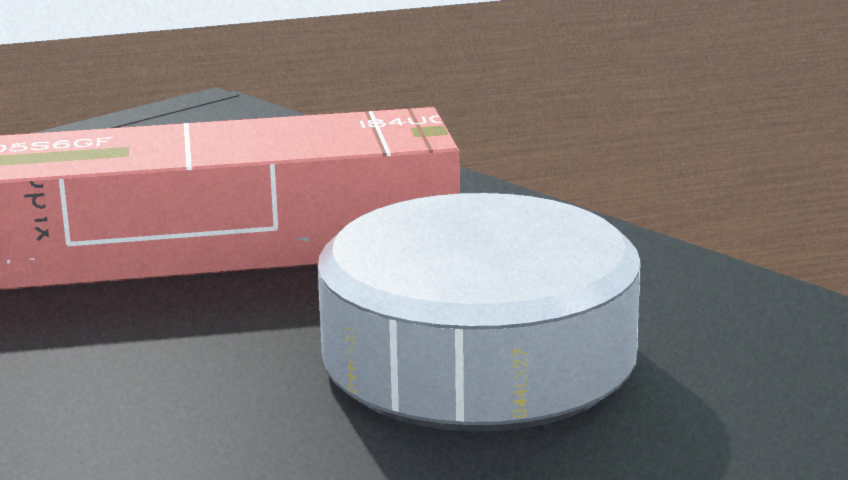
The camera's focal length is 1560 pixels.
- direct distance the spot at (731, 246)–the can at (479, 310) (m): 3.17
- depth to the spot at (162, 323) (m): 0.45
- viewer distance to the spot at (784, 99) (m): 4.50
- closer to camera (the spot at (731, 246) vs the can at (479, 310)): can at (479, 310)
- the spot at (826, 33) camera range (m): 5.17
